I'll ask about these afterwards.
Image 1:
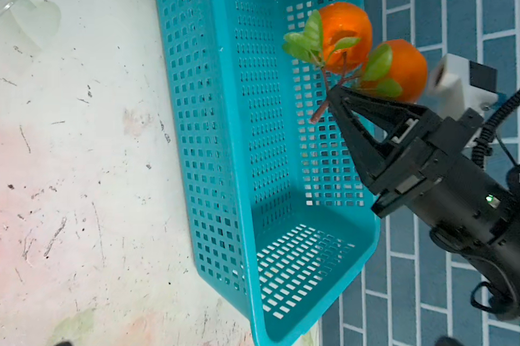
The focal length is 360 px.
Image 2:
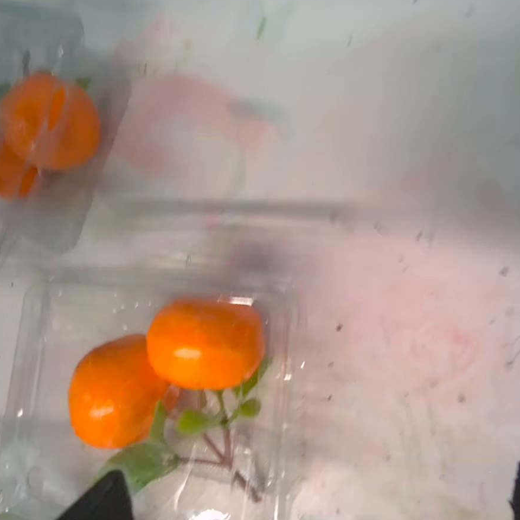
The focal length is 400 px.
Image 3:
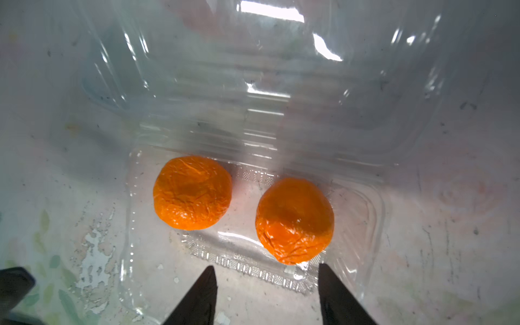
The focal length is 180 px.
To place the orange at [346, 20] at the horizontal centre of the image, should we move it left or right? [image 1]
left
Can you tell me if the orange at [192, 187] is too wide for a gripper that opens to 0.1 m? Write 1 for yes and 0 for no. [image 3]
0
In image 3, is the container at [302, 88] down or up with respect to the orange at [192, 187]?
up
